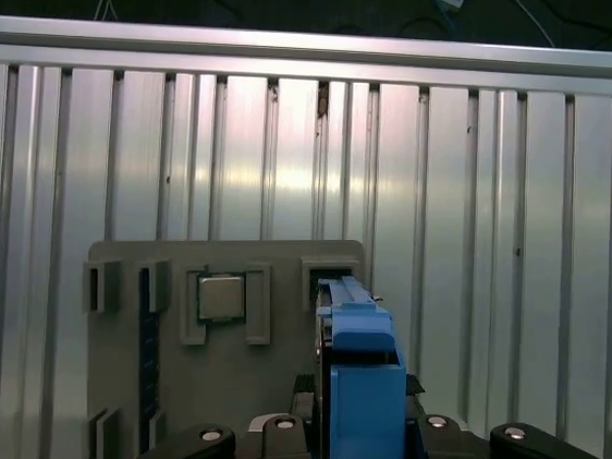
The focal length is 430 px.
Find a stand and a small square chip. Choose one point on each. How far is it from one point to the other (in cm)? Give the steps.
Stand: at (231, 375), depth ≈ 32.1 cm
Small square chip: at (221, 298), depth ≈ 31.4 cm
Offset across the image ≈ 5.9 cm
Depth offset = 32.1 − 31.4 = 0.7 cm
Distance = √(offset across the image² + depth offset²) = √(5.9² + 0.7²) = 5.9 cm
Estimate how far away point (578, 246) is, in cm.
34.4
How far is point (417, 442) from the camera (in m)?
0.113
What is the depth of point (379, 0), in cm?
119.5
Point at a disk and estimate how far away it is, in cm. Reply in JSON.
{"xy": [360, 375], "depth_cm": 12.1}
